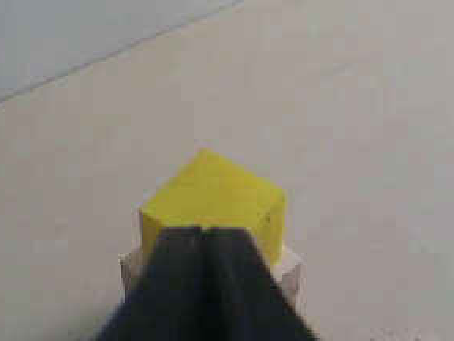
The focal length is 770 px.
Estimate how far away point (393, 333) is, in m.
0.49
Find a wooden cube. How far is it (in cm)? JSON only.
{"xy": [289, 267], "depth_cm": 47.7}
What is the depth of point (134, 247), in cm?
58.2
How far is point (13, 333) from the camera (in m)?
0.53
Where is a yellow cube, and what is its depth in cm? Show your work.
Position in the image: (212, 193)
Endpoints: (147, 202), (284, 209)
Apparent size = √((284 - 147)² + (209 - 202)²) = 137 px
Physical size ≈ 7.7 cm
Distance from the camera = focal length · physical size / apparent size = 770 · 7.7 / 137 = 43.3 cm
